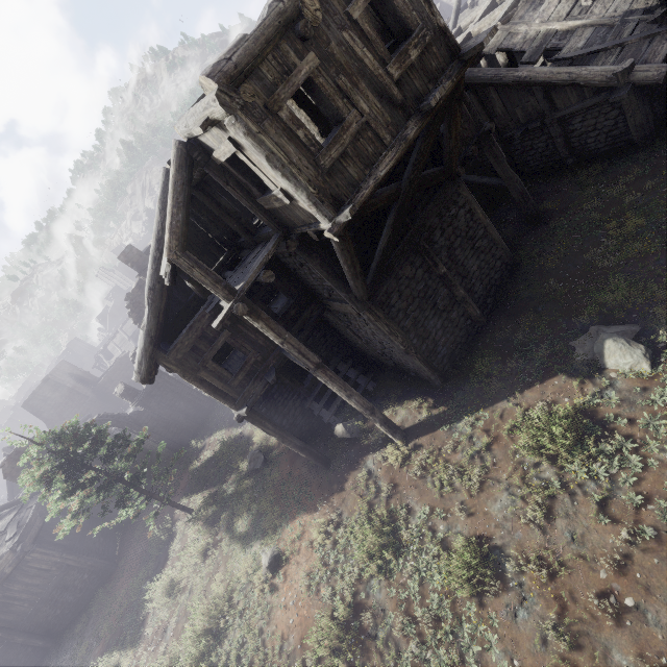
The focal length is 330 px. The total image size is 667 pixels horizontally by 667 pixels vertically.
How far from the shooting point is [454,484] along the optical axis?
29.8 feet

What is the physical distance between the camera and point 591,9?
12.4 metres

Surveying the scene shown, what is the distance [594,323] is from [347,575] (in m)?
9.72

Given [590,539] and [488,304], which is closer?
[590,539]

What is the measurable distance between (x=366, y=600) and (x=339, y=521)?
2.48 metres

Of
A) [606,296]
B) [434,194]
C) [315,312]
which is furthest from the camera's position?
[315,312]

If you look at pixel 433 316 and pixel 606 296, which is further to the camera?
pixel 433 316

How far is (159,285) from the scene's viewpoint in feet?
30.3

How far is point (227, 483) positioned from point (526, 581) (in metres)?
14.7

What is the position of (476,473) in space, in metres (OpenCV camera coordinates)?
(3.78, 3.69, 8.79)

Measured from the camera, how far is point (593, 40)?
1179cm

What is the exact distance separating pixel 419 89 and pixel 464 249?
5274mm

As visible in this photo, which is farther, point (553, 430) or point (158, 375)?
point (158, 375)

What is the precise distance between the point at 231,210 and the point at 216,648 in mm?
14414

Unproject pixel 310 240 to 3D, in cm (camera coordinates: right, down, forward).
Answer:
(-59, -236, 845)

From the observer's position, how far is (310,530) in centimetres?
1170

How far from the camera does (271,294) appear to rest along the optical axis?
51.7ft

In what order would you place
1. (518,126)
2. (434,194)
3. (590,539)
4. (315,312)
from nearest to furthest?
(590,539) < (434,194) < (315,312) < (518,126)

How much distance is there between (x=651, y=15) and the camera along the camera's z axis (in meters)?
11.1

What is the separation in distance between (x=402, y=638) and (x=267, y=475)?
346 inches

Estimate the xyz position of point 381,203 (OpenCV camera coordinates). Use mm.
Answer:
(1115, -2985, 7672)

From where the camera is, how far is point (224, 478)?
18.1 m

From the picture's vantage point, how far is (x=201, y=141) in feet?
22.6
